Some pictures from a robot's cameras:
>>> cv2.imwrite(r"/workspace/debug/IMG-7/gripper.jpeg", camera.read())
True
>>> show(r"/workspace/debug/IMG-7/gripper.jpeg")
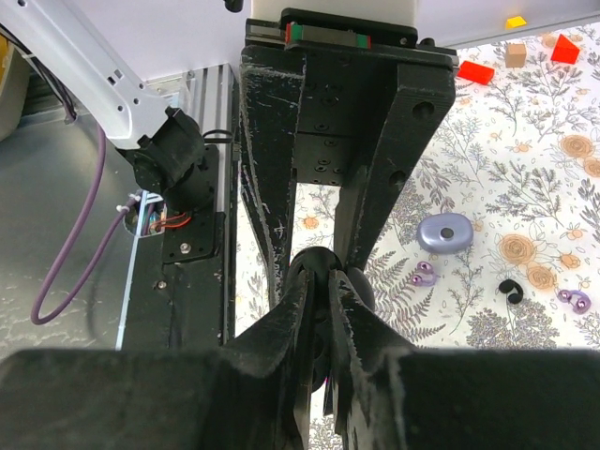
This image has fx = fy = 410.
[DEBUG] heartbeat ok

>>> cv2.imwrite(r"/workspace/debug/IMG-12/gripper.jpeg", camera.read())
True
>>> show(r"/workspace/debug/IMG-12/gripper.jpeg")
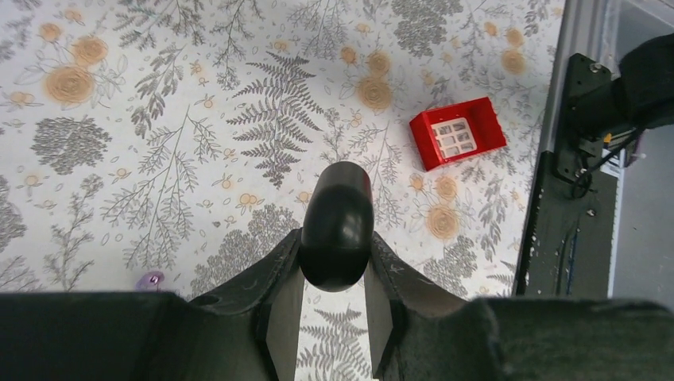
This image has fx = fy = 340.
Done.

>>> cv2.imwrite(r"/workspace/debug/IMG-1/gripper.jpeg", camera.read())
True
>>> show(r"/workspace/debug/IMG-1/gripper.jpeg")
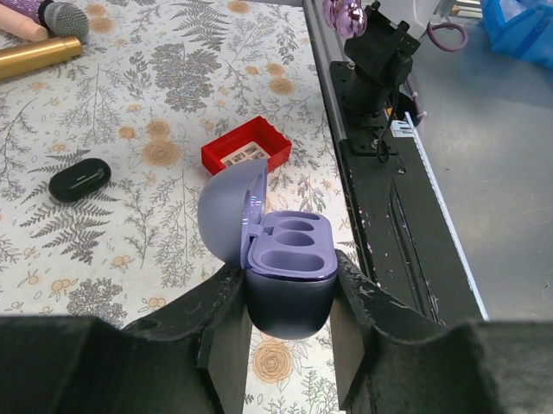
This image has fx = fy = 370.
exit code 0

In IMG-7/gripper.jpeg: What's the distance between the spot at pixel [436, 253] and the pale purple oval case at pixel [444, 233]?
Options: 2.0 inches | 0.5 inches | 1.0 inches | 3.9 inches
1.0 inches
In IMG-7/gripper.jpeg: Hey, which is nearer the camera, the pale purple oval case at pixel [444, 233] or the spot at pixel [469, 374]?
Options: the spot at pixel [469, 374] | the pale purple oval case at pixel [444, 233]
the spot at pixel [469, 374]
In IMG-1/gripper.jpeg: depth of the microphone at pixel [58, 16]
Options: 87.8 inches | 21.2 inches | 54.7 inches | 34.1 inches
21.2 inches
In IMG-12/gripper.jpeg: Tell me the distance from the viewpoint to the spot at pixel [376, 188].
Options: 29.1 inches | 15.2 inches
15.2 inches
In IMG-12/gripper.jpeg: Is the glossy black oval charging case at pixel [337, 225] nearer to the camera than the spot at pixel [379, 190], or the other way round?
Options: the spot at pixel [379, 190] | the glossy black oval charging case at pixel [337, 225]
the glossy black oval charging case at pixel [337, 225]
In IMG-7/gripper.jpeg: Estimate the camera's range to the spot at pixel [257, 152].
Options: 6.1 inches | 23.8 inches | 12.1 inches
6.1 inches
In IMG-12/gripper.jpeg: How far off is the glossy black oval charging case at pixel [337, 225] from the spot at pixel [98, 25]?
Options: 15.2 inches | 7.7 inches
15.2 inches
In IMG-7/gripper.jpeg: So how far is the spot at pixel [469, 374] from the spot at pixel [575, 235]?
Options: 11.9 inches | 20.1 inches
20.1 inches
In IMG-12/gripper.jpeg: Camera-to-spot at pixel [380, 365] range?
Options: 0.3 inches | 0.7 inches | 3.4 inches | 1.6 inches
3.4 inches
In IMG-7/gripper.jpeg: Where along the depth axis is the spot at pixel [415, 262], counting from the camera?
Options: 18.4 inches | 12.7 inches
18.4 inches
